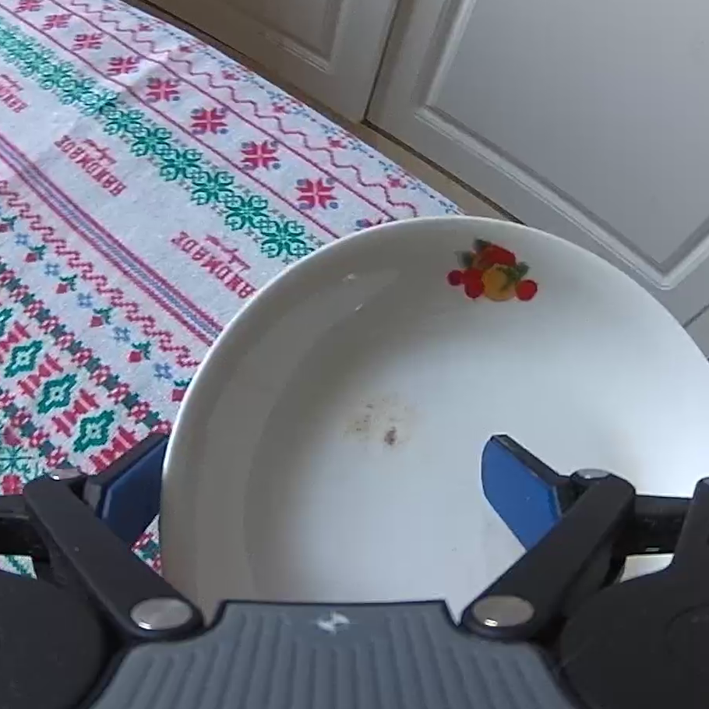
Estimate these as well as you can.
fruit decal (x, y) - x=495, y=276
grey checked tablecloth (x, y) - Not in frame
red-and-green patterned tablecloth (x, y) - x=12, y=187
